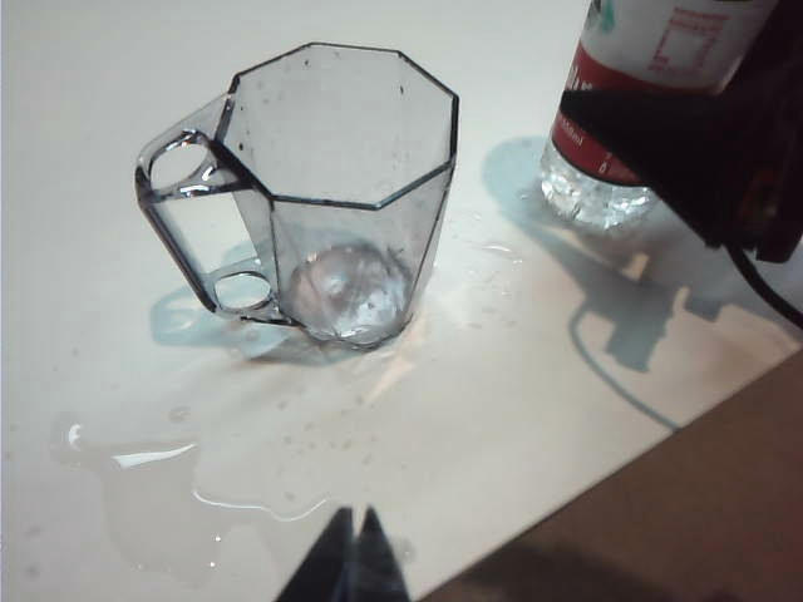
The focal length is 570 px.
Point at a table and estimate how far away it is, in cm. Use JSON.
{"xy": [527, 376], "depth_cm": 25.2}
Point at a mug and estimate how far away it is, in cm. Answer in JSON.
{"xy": [329, 202], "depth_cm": 16.7}
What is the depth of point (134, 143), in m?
0.317
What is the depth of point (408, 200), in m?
0.172
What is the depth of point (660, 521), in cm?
22.2
